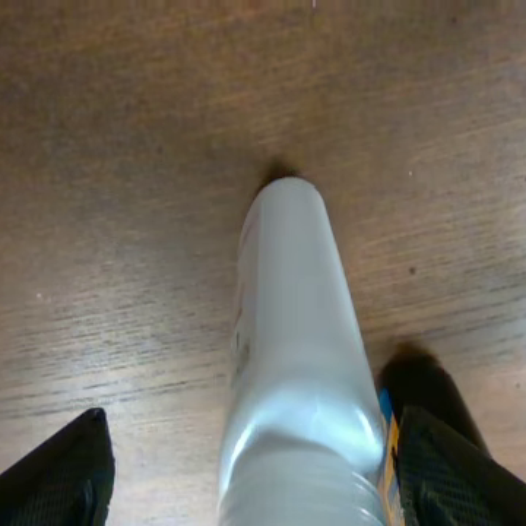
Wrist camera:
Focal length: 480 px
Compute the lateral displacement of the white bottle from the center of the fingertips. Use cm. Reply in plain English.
Roughly 0.9 cm right.
